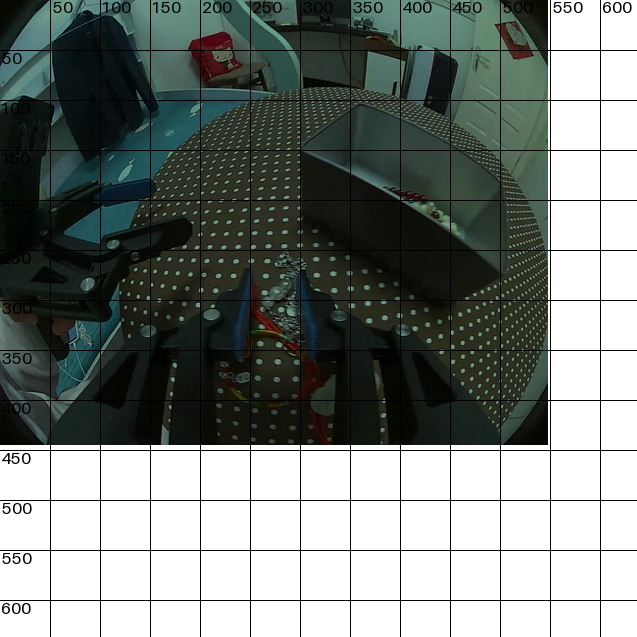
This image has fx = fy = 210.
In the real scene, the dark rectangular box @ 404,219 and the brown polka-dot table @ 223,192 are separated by 0.156 m, point to point.
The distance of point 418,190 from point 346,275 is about 0.112 m.
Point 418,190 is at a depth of 0.164 m.
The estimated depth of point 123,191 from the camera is 0.151 m.
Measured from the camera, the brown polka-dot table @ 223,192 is 0.196 m away.
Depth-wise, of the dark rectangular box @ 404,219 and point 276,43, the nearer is the dark rectangular box @ 404,219.
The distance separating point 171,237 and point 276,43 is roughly 0.757 m.
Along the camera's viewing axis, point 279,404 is 0.092 m out.
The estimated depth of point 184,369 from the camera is 0.047 m.
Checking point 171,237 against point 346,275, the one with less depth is point 171,237.
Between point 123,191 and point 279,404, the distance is 0.203 m.
